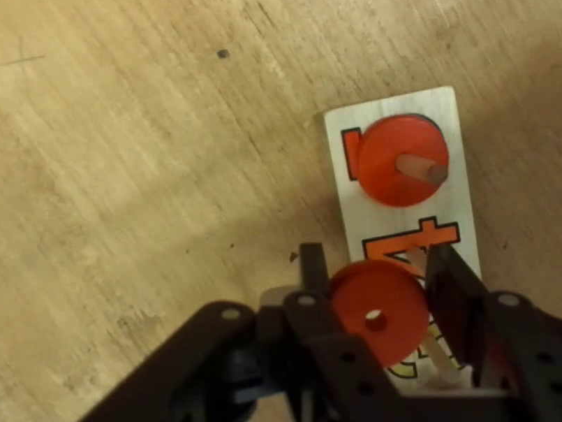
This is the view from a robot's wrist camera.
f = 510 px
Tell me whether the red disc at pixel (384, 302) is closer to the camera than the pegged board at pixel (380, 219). Yes
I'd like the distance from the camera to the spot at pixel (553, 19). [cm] 21.0 centimetres
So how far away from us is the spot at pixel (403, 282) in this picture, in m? 0.159 metres
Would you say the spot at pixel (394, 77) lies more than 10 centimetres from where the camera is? Yes
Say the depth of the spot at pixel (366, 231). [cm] 22.5 centimetres
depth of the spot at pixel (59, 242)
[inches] 9.0 inches
